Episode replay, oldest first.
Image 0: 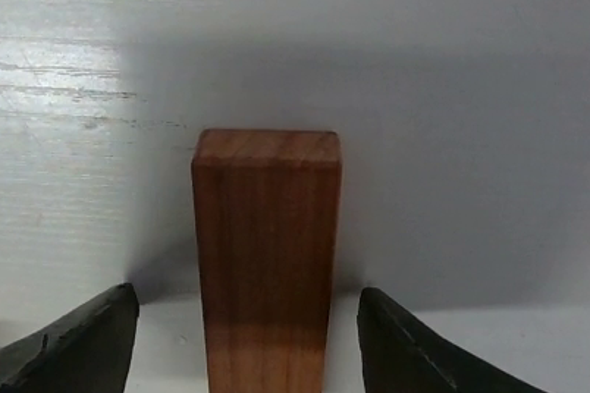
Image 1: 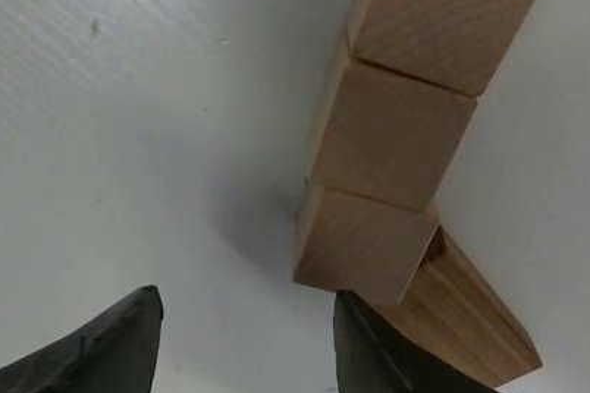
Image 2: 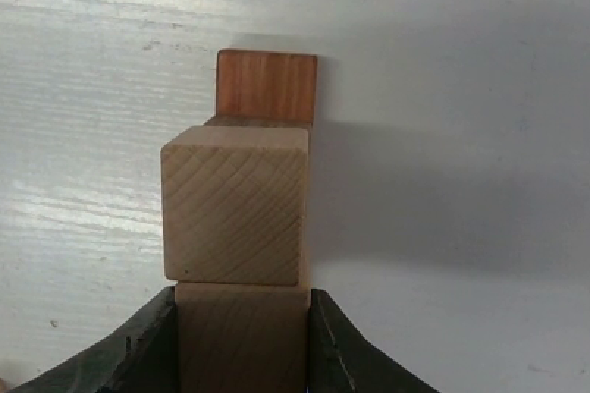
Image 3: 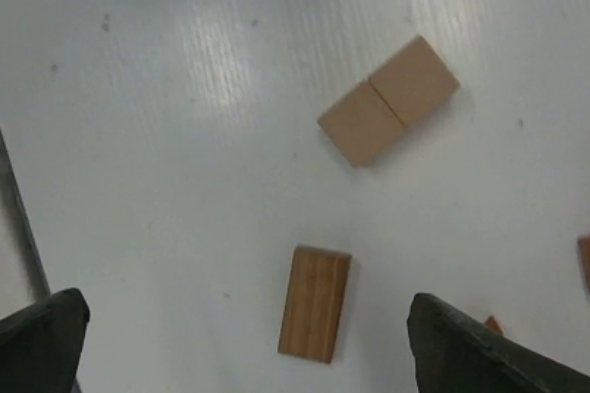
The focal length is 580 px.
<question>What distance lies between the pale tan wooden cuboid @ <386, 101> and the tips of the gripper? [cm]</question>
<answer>15.2 centimeters.</answer>
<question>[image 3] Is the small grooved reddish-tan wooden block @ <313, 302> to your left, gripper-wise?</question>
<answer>no</answer>
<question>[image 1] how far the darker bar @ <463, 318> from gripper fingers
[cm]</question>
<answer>That's about 7.2 centimeters.</answer>
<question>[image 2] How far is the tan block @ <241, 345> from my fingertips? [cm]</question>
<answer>1.9 centimeters away.</answer>
